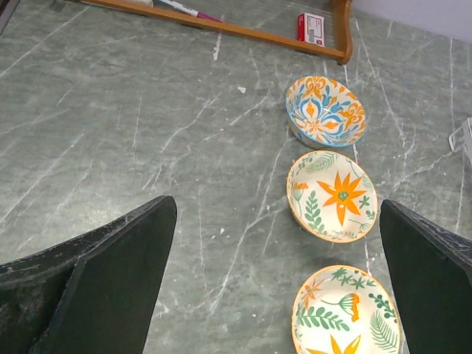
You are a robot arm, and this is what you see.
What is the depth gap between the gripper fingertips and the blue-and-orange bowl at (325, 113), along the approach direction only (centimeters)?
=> 34.1cm
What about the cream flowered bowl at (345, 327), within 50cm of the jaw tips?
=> Yes
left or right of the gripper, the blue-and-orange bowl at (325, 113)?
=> Right
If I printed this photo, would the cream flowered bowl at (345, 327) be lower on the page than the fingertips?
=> Yes
